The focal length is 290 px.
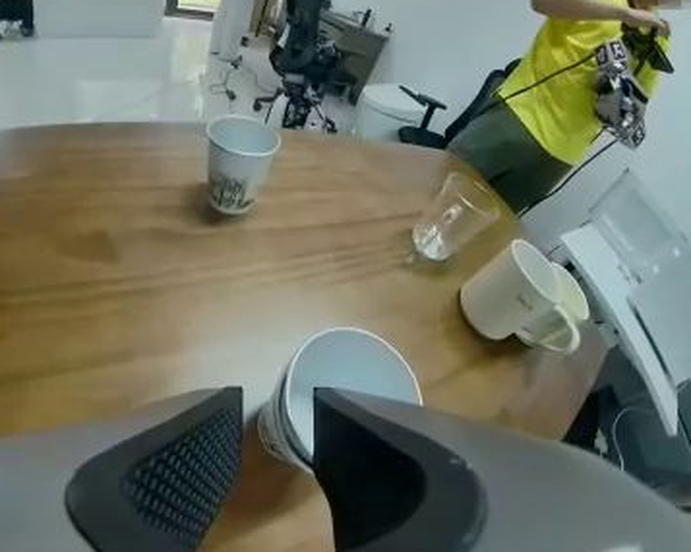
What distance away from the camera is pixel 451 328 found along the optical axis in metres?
0.351

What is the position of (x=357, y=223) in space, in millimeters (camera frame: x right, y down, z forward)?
(16, -68, 382)

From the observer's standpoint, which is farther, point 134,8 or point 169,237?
point 134,8

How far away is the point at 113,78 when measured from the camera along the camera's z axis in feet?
4.844

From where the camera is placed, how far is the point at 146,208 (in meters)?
0.247

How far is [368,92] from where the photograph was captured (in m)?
1.828

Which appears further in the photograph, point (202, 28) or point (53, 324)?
point (202, 28)

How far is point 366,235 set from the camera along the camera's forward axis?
377 mm

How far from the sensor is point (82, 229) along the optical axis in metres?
0.200

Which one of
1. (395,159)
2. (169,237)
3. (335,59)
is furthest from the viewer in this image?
(335,59)

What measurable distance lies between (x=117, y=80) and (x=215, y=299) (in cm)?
254.0

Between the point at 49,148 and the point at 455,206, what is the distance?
1.673 feet

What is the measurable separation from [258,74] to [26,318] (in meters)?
3.010

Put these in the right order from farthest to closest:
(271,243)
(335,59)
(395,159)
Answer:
(335,59)
(395,159)
(271,243)

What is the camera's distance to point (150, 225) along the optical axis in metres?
0.239

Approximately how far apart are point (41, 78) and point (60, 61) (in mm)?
398

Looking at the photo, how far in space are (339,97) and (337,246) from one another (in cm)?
286.3

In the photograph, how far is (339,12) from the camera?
2.509 meters

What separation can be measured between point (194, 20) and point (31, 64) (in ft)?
8.397

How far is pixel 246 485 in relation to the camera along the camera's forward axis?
17.2 centimetres

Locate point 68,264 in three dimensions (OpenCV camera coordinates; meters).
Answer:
(-0.235, -0.004, 0.179)

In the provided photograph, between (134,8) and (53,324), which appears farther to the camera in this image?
(134,8)

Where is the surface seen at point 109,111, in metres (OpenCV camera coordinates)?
(-1.496, -1.071, 1.297)
